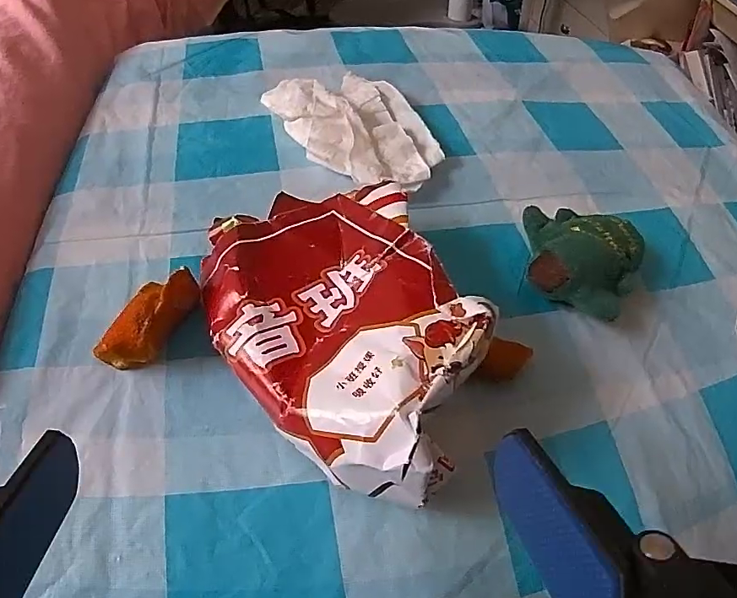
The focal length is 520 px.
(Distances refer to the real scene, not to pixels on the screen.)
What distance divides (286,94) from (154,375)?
191 millimetres

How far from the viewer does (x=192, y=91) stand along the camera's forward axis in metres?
0.309

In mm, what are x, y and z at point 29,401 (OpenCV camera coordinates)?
(-131, 42, 170)

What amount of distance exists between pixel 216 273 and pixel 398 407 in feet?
0.317

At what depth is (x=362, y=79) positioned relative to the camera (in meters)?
0.319

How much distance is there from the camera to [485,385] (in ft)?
0.647

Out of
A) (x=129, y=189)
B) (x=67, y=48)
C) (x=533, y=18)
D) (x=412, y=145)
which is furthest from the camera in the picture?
(x=533, y=18)

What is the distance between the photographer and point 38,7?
0.310 meters

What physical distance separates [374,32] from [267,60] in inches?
3.82

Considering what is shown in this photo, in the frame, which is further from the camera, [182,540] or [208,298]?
[208,298]

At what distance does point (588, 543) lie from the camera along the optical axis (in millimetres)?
75

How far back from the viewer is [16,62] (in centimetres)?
26.5

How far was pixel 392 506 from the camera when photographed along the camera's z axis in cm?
16.5

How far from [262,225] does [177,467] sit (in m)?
0.103

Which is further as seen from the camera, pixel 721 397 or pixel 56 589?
pixel 721 397

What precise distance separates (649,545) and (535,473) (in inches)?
1.18

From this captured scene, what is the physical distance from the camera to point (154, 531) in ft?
0.490

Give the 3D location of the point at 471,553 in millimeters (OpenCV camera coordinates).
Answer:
(37, 84, 156)

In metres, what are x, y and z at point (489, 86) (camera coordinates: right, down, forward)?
(0.088, -0.146, 0.336)

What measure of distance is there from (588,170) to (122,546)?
0.302 metres

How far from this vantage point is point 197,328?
0.660ft

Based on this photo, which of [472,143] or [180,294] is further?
[472,143]

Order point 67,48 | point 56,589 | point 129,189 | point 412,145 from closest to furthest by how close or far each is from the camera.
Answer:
point 56,589
point 129,189
point 412,145
point 67,48
